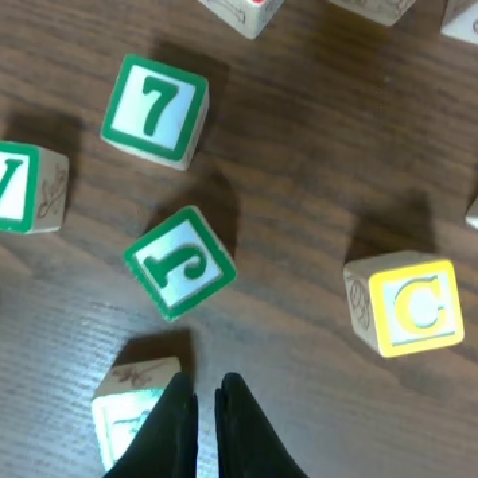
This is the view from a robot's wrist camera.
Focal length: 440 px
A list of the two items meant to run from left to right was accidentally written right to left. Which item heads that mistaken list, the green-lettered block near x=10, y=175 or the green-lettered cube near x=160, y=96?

the green-lettered cube

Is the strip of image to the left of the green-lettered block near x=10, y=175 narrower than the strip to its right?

yes

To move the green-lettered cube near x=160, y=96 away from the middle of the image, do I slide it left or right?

left

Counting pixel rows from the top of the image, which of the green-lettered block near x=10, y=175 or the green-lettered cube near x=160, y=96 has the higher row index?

the green-lettered block

